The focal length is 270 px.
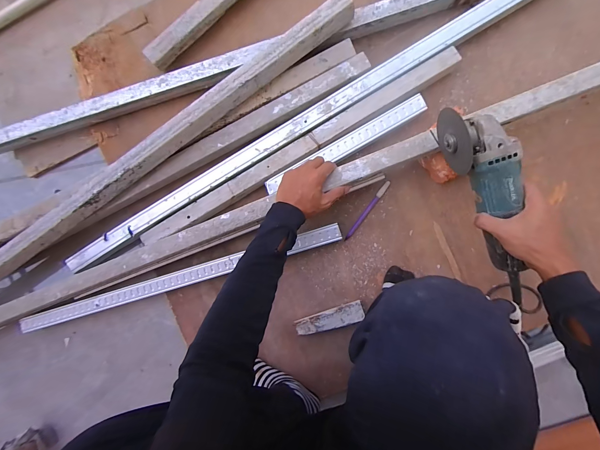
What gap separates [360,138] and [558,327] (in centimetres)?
41.1

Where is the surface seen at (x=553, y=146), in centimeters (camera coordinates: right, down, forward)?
(49.7, -15.3, 52.8)

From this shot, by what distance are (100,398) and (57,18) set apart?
0.907 meters

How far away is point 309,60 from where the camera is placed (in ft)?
1.714

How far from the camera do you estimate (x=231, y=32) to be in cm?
57.1

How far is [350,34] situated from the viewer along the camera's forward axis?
1.699 ft

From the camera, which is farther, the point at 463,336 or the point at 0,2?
the point at 0,2

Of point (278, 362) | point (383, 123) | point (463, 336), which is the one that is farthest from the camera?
point (278, 362)

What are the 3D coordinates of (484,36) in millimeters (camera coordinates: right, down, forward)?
(367, -376, 536)

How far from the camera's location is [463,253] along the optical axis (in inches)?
22.03

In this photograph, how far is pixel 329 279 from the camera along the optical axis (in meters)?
0.584

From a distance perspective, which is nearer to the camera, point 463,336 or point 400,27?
point 463,336

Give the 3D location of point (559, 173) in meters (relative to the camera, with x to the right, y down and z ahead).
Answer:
(0.509, -0.102, 0.528)

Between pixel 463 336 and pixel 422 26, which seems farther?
pixel 422 26

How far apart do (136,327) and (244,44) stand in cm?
69.2

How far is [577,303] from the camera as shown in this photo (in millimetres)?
318

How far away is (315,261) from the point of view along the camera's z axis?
58.4 cm

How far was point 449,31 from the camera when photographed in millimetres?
496

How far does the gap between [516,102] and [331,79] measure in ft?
1.038

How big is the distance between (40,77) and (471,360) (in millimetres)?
957

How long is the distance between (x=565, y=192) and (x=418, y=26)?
1.452 ft

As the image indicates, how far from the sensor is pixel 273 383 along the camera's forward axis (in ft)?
1.784

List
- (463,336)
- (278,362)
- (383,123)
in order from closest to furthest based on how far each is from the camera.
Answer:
(463,336) → (383,123) → (278,362)
